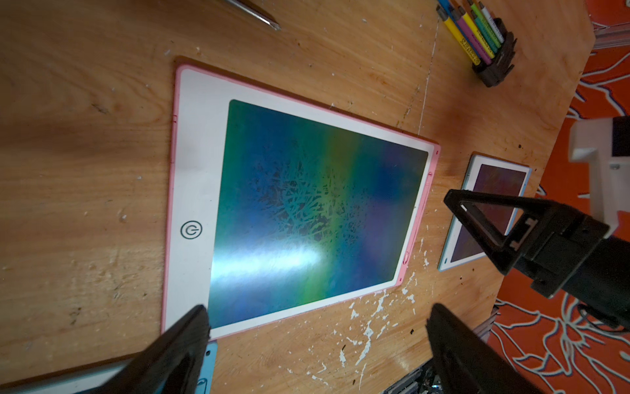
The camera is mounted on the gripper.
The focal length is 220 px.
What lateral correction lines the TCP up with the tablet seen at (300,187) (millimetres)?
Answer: Left: 14mm
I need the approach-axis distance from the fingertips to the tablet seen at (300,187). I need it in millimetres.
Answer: 108mm
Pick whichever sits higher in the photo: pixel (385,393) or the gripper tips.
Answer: The gripper tips
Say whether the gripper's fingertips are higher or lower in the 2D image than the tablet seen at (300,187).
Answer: Lower
